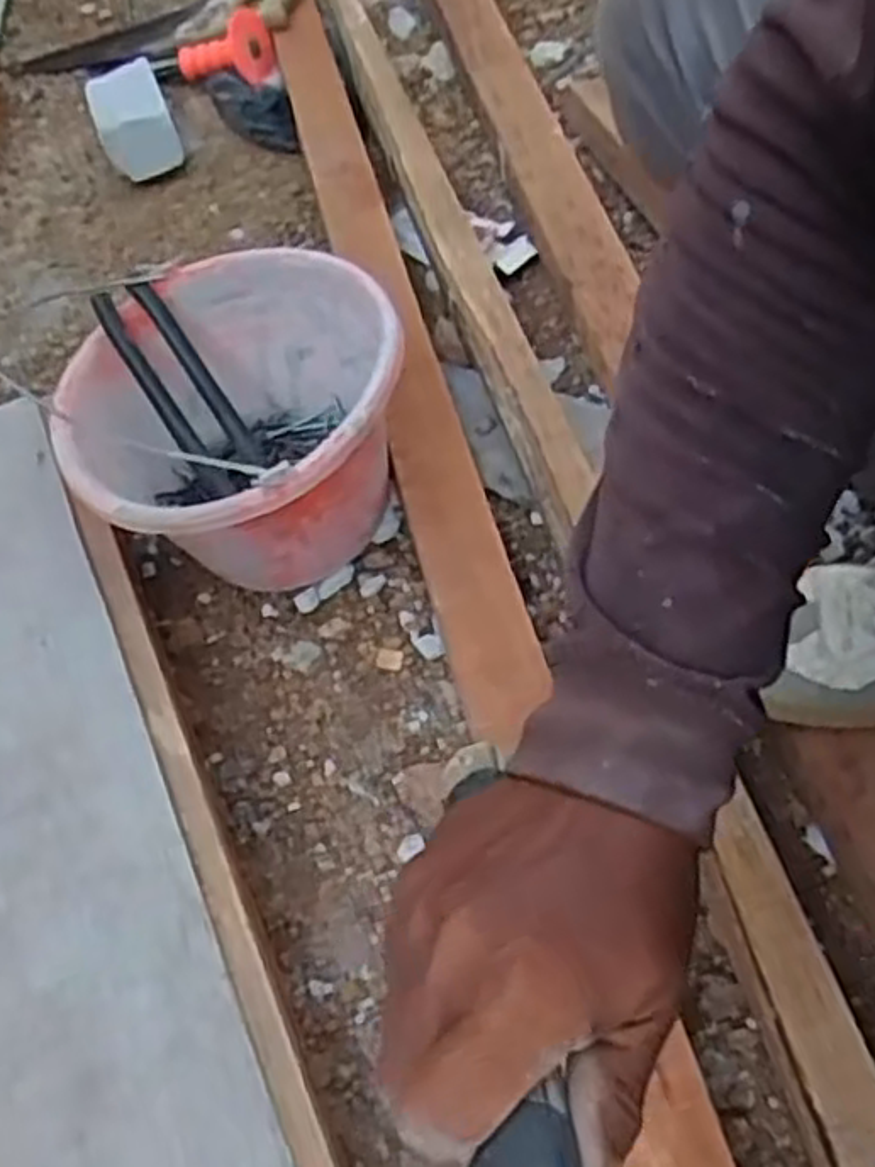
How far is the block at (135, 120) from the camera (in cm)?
110.4
